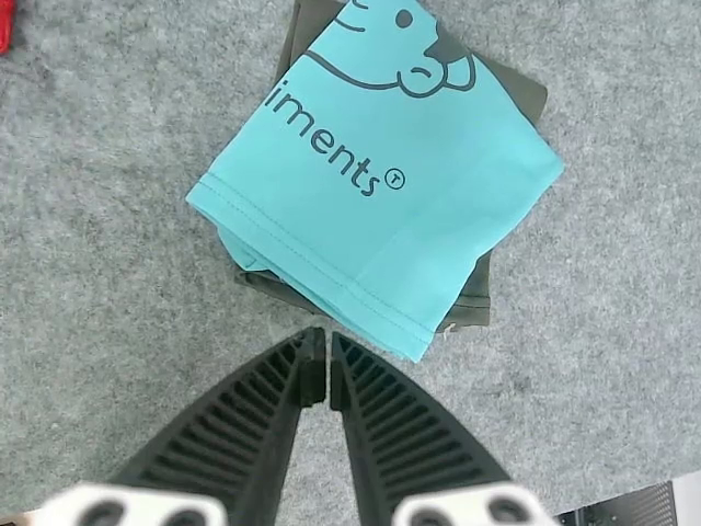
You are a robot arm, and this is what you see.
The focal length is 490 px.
### How far apart, point to point, are the folded teal shirt seen at [378, 176] and the folded dark shirt seen at [475, 294]? Tell me briefly.
Approximately 3.8 in.

### Let me know whether the folded dark shirt seen at [475, 294] is farther from the camera than 6 in. (yes/no)
Yes

### Which is at a greater distance from the camera, pixel [624, 376] or the folded teal shirt seen at [378, 176]? Answer in a sentence.
Pixel [624, 376] is the farther one.

### At what distance from the camera does pixel [574, 132] appear? Tell me briefly.
Somewhere near 13.3 in.

### Checking: how far is pixel [91, 20] from my camera right now? Tell me briefly.
Roughly 10.1 in.

### Less than 20 in between the lens and pixel [410, 283]? (yes/no)
Yes

### distance camera pixel [266, 270]
Answer in a sentence.
It's roughly 9.8 in from the lens.

### Work out how far pixel [233, 247] is from the camera's viewpoint. Tell me briefly.
Roughly 9.8 in from the viewpoint.

